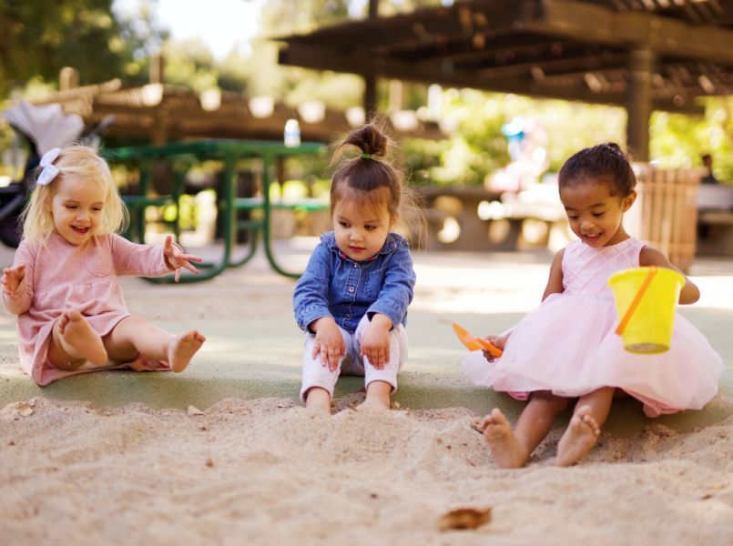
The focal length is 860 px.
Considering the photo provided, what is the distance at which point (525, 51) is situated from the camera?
11.2 m

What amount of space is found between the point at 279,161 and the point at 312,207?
9.46 m

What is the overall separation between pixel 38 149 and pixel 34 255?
4077 mm

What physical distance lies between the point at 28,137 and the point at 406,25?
4.83 metres

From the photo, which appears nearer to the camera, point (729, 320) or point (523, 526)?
point (523, 526)

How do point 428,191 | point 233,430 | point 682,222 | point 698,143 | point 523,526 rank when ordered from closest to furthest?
point 523,526
point 233,430
point 682,222
point 428,191
point 698,143

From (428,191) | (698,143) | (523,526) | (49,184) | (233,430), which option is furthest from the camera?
(698,143)

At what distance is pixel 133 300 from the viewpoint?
5.44 meters

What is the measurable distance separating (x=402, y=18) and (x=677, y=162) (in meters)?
12.8

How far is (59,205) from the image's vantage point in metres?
2.88

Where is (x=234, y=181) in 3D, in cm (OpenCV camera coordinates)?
(-101, -70, 655)

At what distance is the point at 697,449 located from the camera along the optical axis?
2361 mm

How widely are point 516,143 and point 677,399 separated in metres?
15.8

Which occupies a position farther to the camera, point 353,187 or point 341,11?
point 341,11

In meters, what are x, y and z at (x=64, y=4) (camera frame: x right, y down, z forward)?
(-4.34, -3.87, 12.32)

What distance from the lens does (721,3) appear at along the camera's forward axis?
8695 mm

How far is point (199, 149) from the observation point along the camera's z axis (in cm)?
641

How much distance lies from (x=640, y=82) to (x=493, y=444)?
7619 millimetres

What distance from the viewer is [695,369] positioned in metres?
2.53

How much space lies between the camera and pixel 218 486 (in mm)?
1894

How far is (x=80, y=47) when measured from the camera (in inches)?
624

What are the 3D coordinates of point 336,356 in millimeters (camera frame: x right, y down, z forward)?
(-94, 260, 2672)

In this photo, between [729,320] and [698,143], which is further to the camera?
[698,143]
